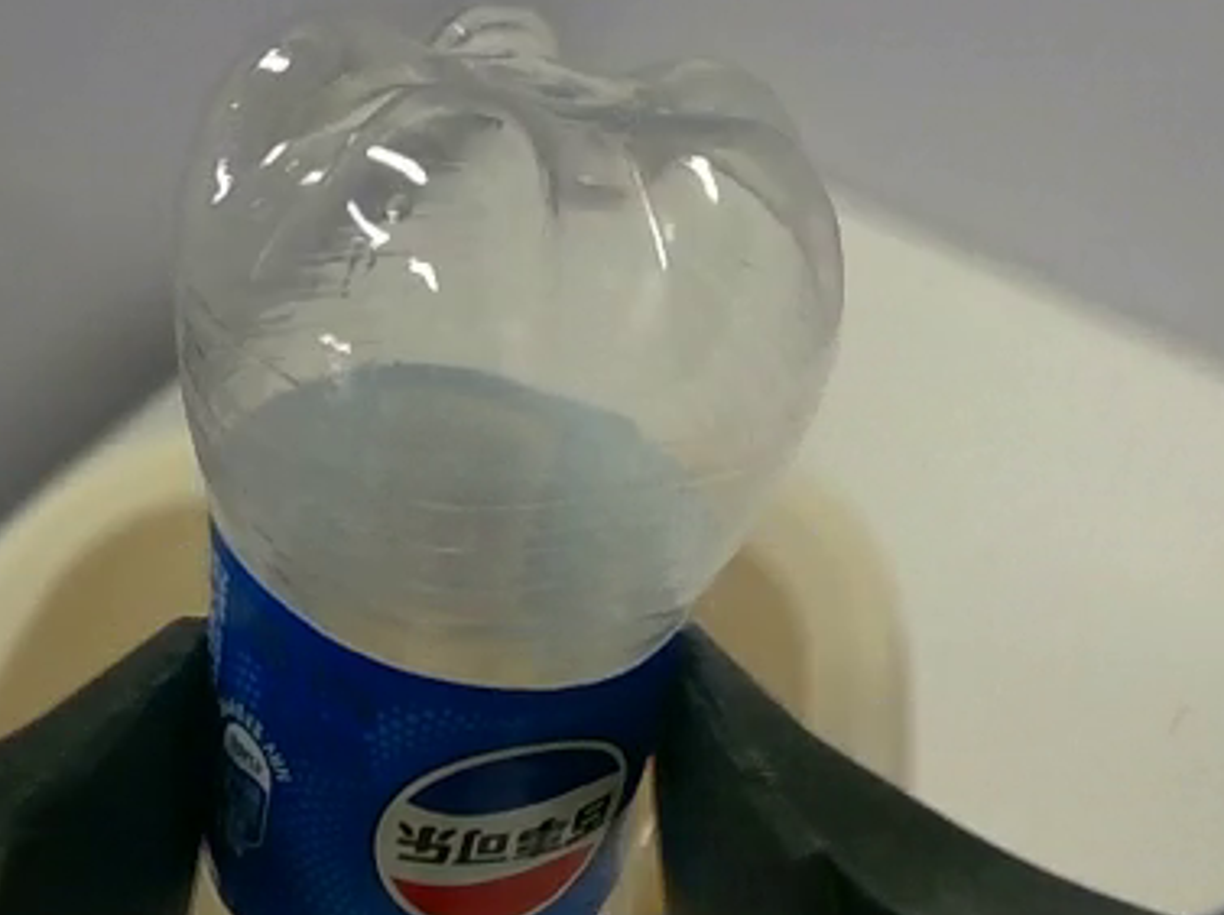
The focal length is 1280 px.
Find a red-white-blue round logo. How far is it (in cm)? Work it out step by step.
Location: (495, 835)
Edge pixels: (377, 867), (618, 814)
Size in pixels = √((618 − 377)² + (867 − 814)²) = 247 px
True size ≈ 2.6 cm
Distance = focal length × true size ÷ size in pixels = 1280 × 2.6 ÷ 247 = 13.5 cm
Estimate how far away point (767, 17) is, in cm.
61.1
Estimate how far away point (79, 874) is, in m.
0.099
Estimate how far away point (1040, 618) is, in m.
0.475
